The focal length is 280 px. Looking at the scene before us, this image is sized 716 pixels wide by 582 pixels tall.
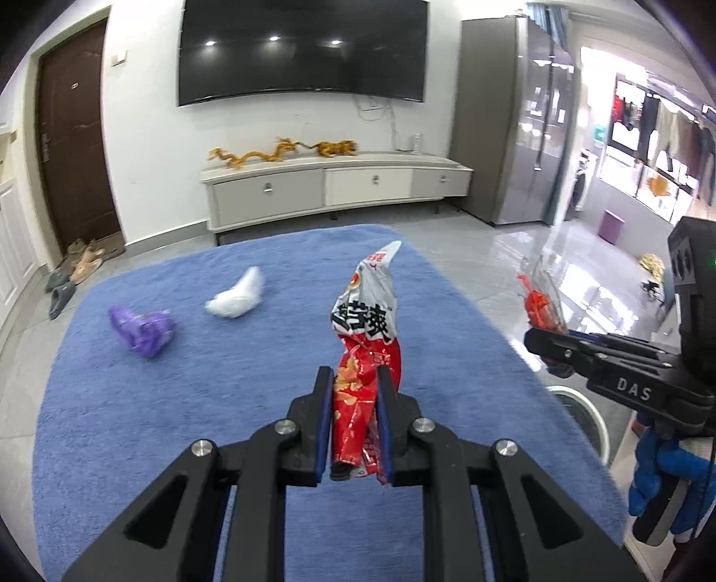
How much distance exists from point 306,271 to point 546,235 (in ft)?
7.643

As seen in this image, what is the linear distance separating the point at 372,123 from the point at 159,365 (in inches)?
70.87

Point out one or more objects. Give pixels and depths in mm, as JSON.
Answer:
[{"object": "blue rug", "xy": [224, 403], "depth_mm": 208}, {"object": "purple wad", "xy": [143, 329], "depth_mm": 215}, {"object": "white crumpled tissue", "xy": [235, 297], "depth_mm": 277}, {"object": "low TV cabinet", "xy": [336, 188], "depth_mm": 1415}]

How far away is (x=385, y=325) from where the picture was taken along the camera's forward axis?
4.87 inches

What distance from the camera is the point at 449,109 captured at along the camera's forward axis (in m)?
1.650

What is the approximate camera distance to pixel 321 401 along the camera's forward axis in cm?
8.9

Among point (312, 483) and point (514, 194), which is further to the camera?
point (514, 194)

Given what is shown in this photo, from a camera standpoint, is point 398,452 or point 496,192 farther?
point 496,192

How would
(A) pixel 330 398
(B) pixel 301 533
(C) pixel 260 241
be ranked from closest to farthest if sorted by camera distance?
(A) pixel 330 398 → (B) pixel 301 533 → (C) pixel 260 241

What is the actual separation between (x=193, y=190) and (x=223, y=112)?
472mm

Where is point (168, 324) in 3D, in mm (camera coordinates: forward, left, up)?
(240, 195, -24)

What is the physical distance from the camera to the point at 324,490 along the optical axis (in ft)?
0.523

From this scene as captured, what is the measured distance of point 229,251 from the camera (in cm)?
39.4

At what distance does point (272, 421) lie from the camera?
20.0cm

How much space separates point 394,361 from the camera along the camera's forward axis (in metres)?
0.121

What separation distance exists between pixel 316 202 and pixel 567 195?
7.961ft

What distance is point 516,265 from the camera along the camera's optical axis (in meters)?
1.381

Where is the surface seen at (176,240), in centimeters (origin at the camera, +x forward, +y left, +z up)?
(136.6, 106.1, 36.4)
